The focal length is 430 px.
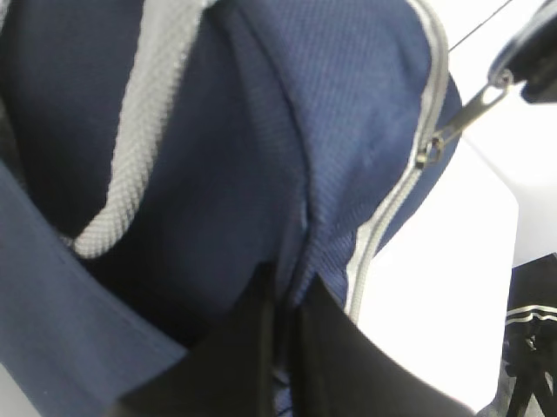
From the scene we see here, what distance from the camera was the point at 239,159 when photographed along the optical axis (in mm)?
119

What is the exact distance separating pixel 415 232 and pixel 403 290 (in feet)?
0.247

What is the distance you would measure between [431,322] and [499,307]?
0.374 ft

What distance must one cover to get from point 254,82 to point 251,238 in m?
0.045

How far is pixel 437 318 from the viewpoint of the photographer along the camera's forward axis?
0.432 meters

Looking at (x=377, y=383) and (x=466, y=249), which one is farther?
(x=466, y=249)

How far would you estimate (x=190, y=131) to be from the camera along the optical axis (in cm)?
12.1

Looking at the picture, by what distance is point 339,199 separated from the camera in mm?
104

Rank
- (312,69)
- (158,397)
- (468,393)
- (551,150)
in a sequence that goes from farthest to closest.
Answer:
(551,150), (468,393), (312,69), (158,397)

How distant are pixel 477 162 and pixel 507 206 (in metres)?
0.077

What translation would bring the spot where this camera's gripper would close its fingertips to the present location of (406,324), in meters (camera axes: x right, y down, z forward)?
(0.120, 0.093, 0.291)

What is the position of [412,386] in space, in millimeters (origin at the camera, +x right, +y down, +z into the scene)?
(20, 29, 64)

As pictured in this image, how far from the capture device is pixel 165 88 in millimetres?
113

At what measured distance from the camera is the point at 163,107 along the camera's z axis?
0.380 feet

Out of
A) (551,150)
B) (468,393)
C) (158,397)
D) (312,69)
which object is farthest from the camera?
(551,150)

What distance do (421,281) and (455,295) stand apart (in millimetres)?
46

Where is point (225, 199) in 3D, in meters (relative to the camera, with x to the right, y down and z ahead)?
(-0.015, 0.002, 0.125)

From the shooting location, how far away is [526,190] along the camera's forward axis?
0.673m

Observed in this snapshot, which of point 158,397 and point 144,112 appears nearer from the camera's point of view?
point 158,397

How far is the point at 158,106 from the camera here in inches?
4.56

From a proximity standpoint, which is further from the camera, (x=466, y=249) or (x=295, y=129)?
(x=466, y=249)

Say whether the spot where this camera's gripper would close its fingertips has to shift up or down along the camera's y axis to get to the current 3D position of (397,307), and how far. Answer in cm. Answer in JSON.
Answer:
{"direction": "down", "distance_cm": 7.8}

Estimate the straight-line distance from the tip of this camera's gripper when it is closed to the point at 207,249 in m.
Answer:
0.031

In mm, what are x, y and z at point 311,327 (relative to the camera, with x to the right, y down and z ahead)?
(6, 26, 84)

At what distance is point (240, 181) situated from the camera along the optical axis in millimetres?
121

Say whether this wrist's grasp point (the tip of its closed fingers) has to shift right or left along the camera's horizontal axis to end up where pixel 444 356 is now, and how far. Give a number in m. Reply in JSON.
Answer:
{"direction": "right", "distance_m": 0.157}
